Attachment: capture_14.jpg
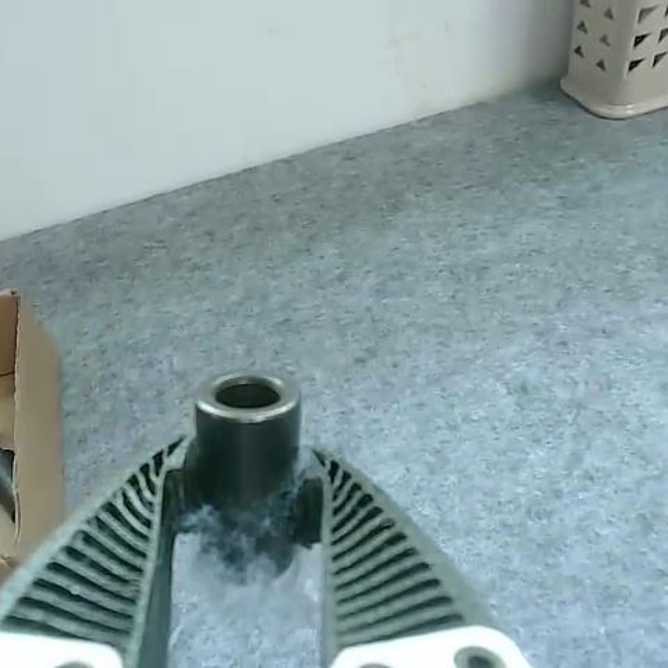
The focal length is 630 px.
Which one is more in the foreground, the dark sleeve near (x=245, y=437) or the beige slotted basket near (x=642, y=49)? The dark sleeve
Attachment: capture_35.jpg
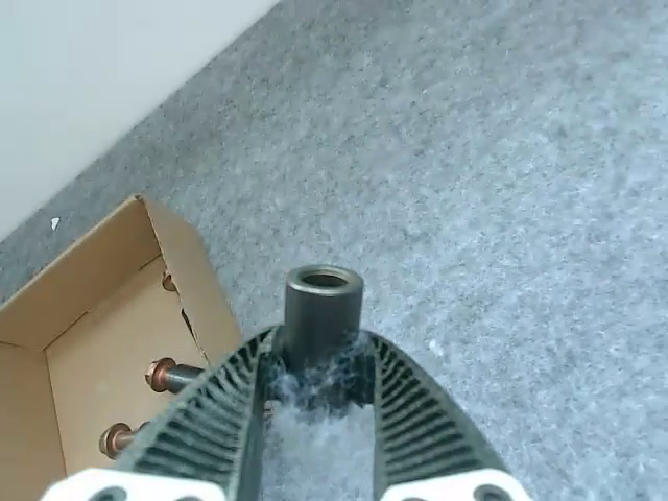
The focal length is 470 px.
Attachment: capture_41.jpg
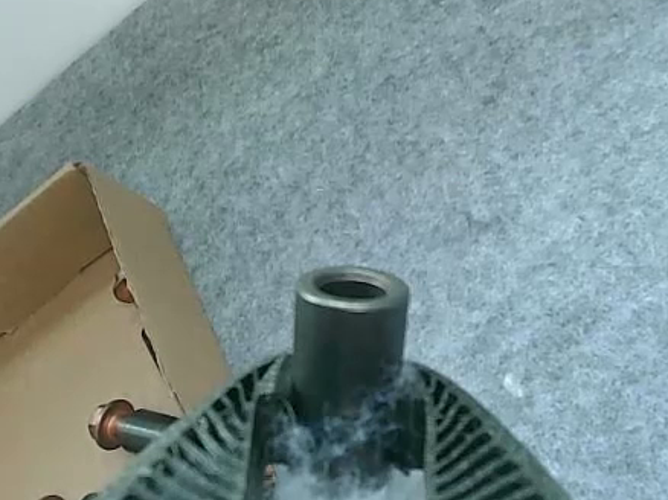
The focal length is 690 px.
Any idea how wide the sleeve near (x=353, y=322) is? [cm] 2cm
